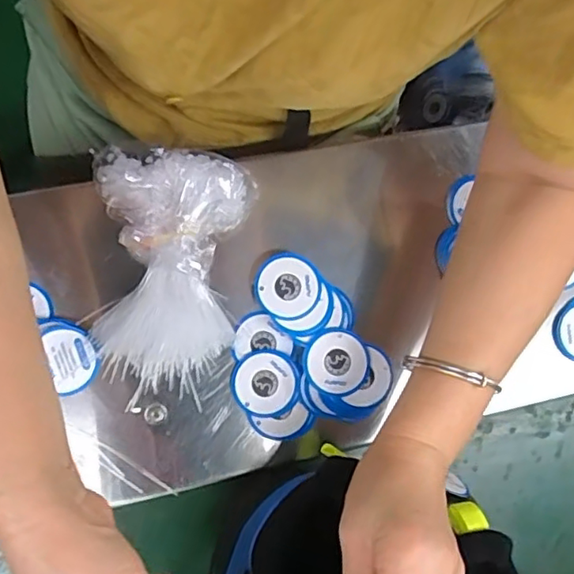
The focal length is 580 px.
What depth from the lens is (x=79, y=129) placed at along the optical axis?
551mm

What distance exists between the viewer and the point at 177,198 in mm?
413

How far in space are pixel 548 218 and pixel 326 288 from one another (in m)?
0.160

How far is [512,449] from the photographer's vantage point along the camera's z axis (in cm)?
49.9

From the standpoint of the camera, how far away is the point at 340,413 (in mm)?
443

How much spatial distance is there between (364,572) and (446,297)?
6.97 inches

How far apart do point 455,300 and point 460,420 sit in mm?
77

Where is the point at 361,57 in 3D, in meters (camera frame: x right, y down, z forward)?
(0.040, -0.122, 0.310)

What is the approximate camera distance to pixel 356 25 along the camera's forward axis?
0.977 ft

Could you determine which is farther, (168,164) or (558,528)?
(558,528)

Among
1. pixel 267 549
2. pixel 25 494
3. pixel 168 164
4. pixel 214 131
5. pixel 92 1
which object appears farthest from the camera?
pixel 214 131

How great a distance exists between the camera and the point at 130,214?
16.11 inches

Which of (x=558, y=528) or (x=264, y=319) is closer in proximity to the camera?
(x=264, y=319)

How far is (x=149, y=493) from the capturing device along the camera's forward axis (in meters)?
0.424

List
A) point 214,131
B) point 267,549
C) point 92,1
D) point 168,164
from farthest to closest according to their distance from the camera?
point 214,131 > point 168,164 > point 267,549 > point 92,1

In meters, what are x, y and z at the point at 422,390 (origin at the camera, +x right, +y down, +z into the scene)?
(0.086, 0.065, 0.367)

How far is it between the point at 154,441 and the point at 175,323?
9.3 cm

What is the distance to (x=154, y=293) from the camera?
0.406 meters

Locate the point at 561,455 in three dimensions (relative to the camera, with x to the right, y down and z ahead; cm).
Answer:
(23.6, 14.5, 50.1)

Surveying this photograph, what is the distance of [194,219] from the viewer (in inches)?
16.45

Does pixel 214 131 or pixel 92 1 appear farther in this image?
pixel 214 131

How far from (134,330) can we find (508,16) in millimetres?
292

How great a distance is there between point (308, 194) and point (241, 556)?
0.378m
